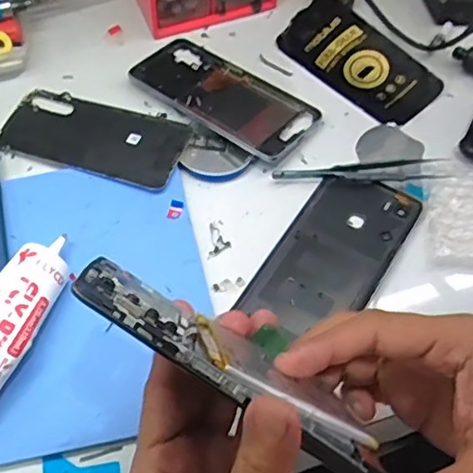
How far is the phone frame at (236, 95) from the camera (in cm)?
48.7
